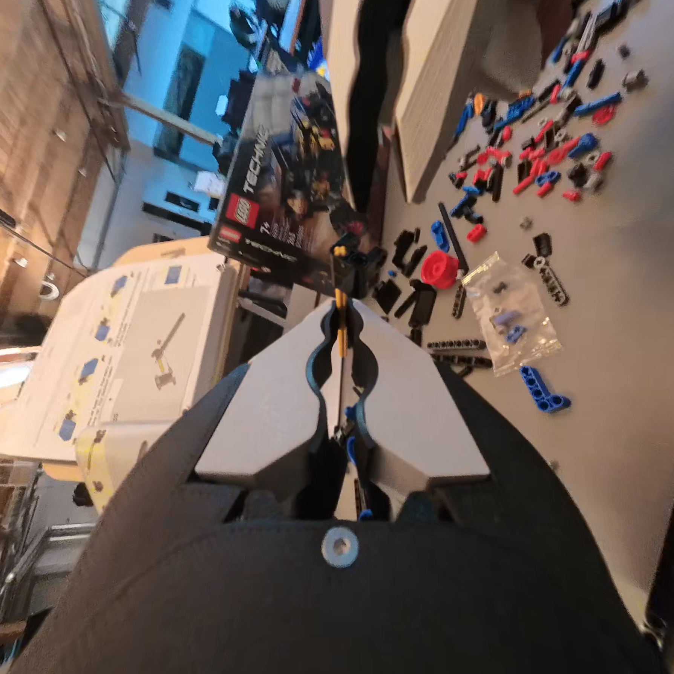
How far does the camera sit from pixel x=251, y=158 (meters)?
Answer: 0.327 meters
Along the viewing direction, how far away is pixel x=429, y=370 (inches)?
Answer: 3.6 inches
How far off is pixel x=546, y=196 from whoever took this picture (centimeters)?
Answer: 21.4 centimeters
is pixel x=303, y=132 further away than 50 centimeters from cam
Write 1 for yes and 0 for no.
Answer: 0
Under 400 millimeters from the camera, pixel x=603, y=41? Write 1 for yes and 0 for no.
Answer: 1
